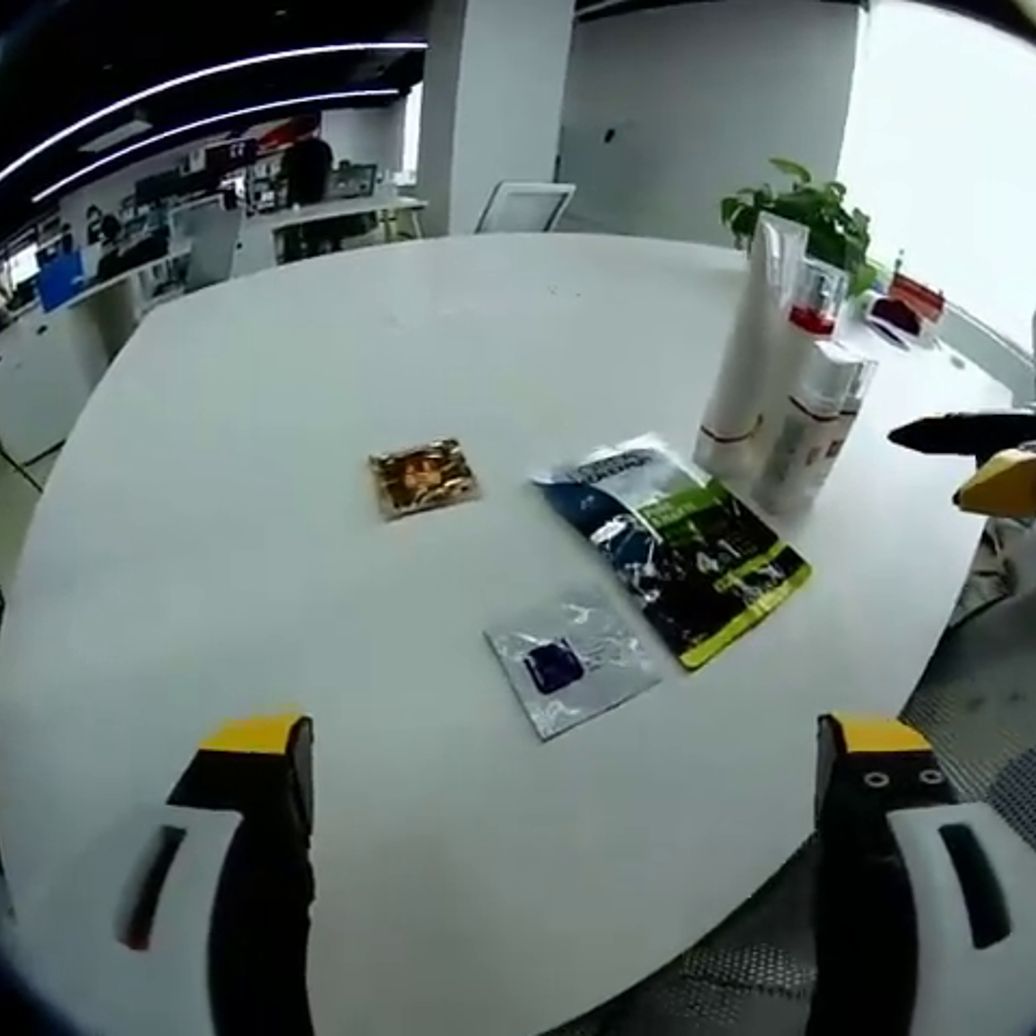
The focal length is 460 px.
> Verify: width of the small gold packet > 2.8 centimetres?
yes
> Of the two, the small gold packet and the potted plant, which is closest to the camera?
small gold packet
